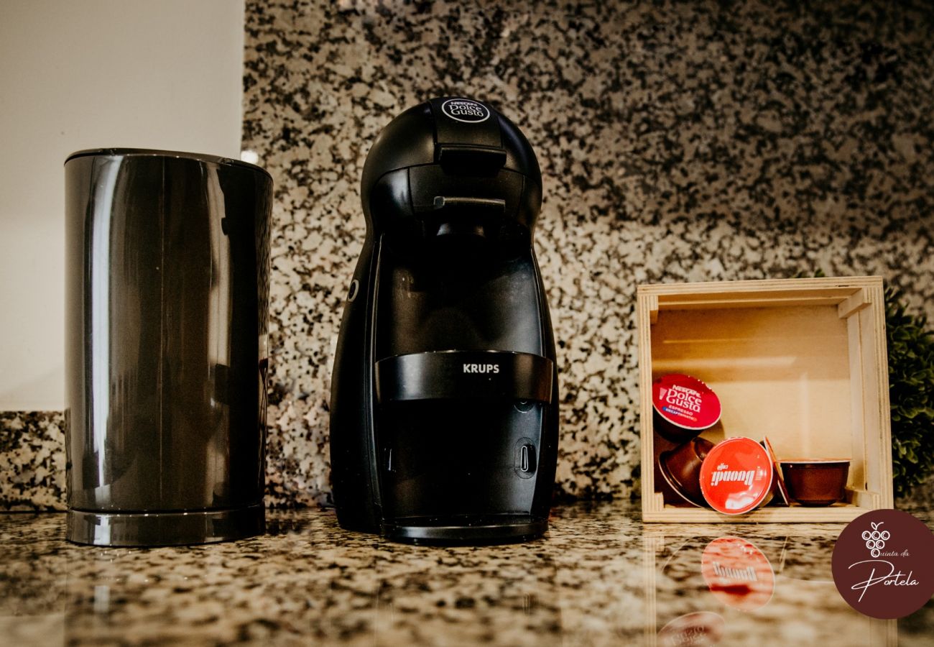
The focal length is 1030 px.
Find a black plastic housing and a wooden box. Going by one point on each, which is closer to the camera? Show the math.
Black plastic housing: at (447, 336), depth ≈ 65.1 cm
Wooden box: at (775, 379), depth ≈ 75.0 cm
Comparison: 65.1 < 75.0
Closer: black plastic housing
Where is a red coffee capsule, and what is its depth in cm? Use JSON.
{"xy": [737, 476], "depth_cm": 67.9}
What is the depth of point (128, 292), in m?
0.590
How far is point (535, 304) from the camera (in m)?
0.653
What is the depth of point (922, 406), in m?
0.726
